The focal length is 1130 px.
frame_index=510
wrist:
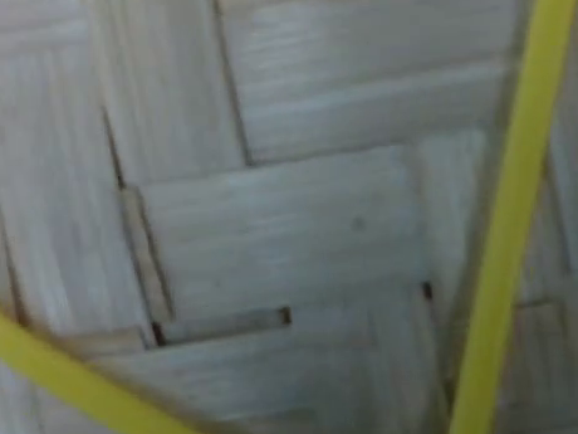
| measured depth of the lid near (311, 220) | 0.120 meters |
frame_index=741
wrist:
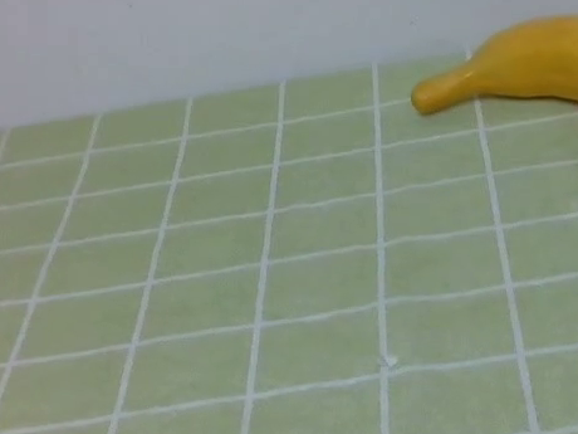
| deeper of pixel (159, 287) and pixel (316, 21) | Pixel (316, 21) |
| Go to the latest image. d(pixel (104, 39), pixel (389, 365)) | 0.264 meters |
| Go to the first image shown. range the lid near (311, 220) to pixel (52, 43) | 0.031 meters |
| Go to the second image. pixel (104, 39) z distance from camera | 0.572 meters |
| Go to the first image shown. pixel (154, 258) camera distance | 0.120 meters |
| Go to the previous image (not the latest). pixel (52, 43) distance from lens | 0.119 meters |
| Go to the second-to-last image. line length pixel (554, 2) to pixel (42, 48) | 0.052 meters |
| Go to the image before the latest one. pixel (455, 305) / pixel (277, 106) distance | 0.028 meters |
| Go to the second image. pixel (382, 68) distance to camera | 0.570 meters |
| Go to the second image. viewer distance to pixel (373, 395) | 0.369 meters |
